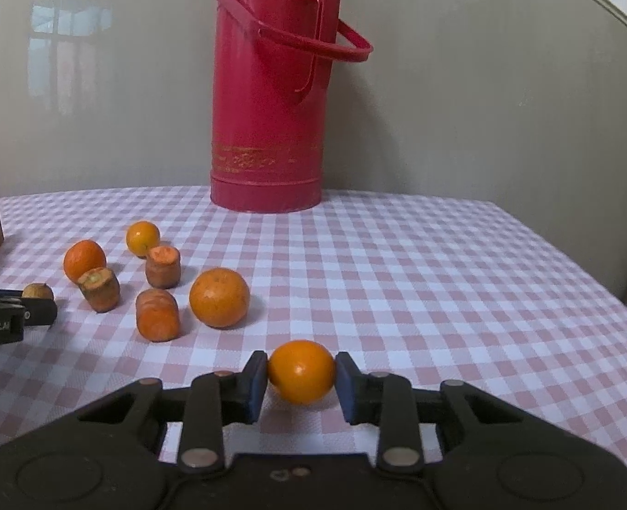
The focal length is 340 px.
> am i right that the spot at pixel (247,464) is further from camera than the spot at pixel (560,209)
Nope.
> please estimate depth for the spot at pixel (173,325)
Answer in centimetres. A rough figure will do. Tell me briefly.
The depth of the spot at pixel (173,325) is 20 centimetres.
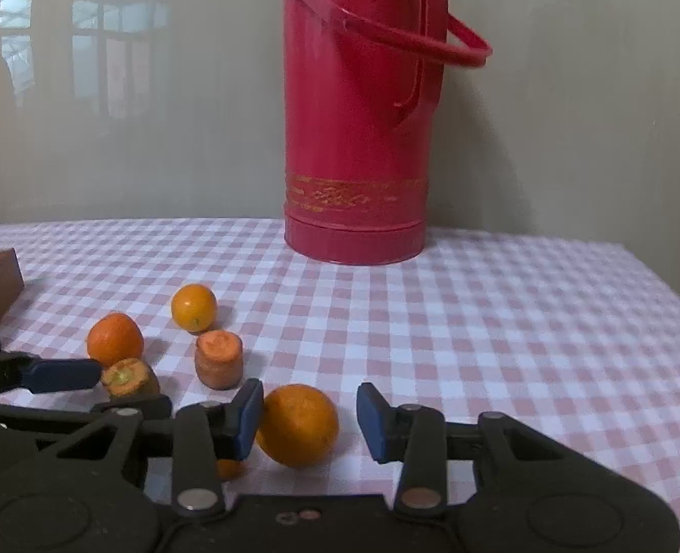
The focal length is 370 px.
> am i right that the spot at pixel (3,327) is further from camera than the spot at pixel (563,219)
Nope.
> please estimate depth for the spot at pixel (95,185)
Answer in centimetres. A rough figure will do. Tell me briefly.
The depth of the spot at pixel (95,185) is 51 centimetres.
